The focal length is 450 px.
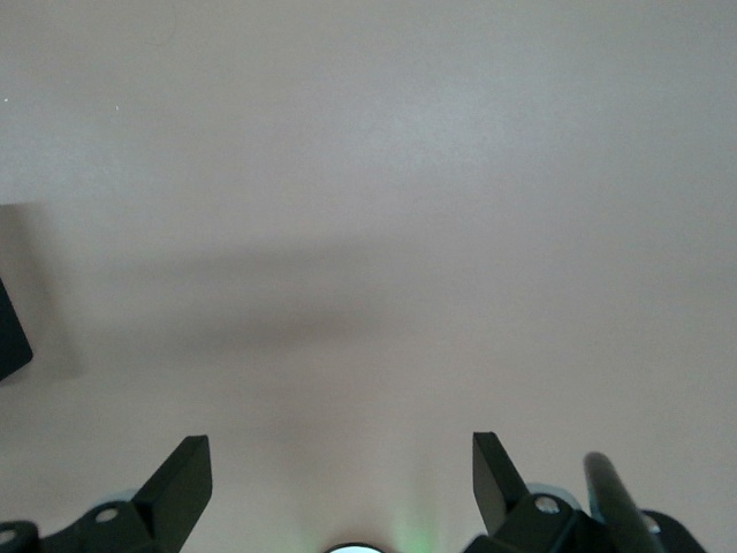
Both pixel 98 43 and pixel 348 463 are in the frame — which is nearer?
pixel 98 43

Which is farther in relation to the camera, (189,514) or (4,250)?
(4,250)

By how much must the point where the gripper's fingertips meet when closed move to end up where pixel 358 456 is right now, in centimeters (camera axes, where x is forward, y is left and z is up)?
(49.0, 0.8, -20.3)

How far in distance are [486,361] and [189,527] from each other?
21.10 inches

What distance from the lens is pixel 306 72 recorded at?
54.1 centimetres

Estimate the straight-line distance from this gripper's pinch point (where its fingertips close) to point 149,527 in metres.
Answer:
0.068

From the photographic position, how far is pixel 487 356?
61.9 centimetres

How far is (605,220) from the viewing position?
57.7 centimetres

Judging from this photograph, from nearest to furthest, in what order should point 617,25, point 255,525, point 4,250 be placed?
point 617,25 → point 4,250 → point 255,525

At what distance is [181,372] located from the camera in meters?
0.627

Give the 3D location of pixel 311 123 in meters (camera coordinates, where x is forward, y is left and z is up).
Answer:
(0.554, 0.075, 0.193)

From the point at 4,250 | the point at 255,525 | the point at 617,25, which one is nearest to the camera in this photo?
the point at 617,25

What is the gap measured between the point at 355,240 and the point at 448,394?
0.256 metres

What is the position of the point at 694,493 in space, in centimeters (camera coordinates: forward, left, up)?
(66.4, -48.6, -32.4)

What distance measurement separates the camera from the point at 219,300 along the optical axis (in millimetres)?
604

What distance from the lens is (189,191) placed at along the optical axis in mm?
573

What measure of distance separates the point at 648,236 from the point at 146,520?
64.1cm

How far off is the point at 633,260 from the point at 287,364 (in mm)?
489

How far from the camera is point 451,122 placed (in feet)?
1.813

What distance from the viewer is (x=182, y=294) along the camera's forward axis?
603mm

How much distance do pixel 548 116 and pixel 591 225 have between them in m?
0.150

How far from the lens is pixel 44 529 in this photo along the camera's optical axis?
2.244 ft

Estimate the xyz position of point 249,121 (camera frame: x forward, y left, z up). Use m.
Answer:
(0.554, 0.152, 0.196)

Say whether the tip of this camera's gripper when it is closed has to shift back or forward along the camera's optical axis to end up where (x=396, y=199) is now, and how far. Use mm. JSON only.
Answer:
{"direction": "forward", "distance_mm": 410}

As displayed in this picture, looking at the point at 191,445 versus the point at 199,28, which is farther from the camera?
the point at 199,28

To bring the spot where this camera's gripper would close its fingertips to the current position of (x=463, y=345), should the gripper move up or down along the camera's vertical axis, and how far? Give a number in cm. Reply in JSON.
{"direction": "down", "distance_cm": 3.2}

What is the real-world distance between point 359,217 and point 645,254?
0.381m
